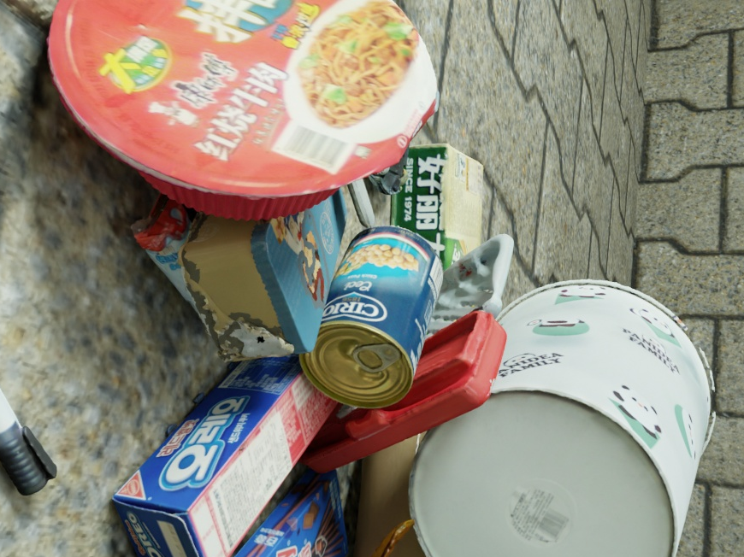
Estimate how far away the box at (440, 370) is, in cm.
60.0
